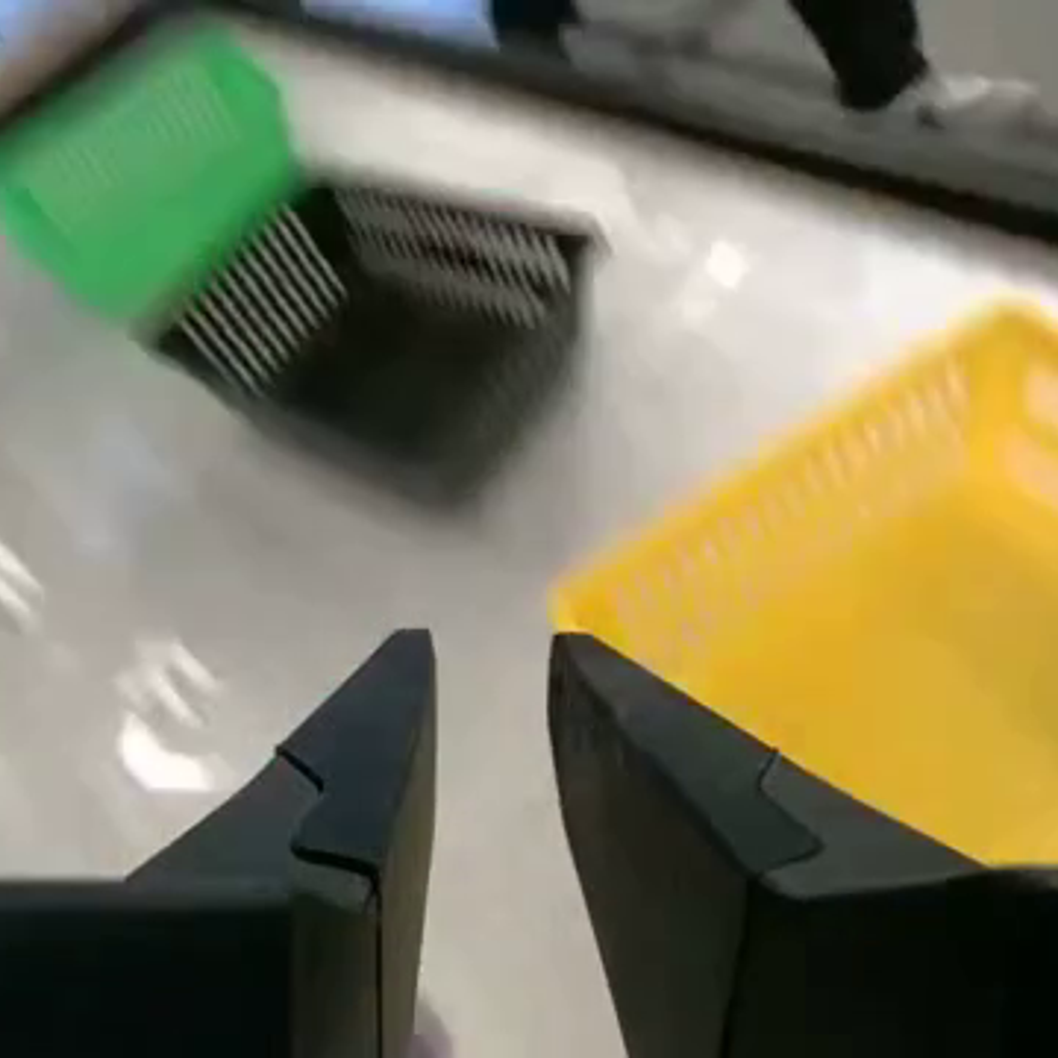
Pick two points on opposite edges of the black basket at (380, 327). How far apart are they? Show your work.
True size: about 10.6 cm
Edge pixels: (315, 446), (438, 202)
Apparent size = sqrt((438 - 315)^2 + (446 - 202)^2) = 273 px
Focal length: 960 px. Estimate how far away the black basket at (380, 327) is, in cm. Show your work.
Depth = focal length * true size / apparent size = 960 * 10.6 / 273 = 37.3 cm
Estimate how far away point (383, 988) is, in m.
0.062
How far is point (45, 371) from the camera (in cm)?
42.3
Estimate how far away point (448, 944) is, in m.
0.245
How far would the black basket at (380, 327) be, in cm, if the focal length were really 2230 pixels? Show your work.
Depth = focal length * true size / apparent size = 2230 * 10.6 / 273 = 86.6 cm
